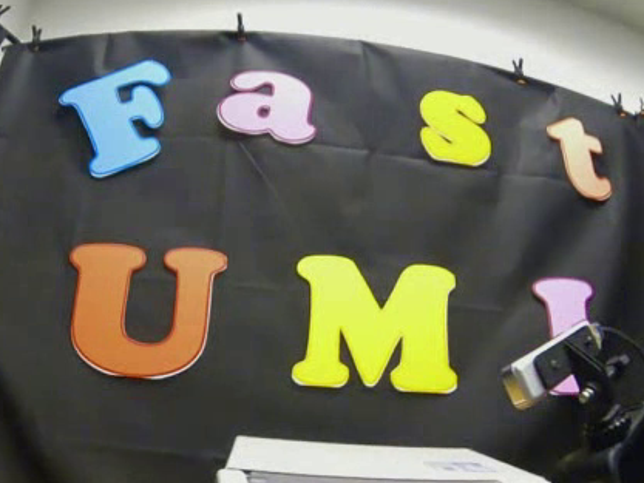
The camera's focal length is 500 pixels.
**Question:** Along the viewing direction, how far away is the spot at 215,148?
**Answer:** around 1.020 m

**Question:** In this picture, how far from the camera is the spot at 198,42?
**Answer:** around 1.132 m

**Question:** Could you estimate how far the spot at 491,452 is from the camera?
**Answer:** around 0.880 m

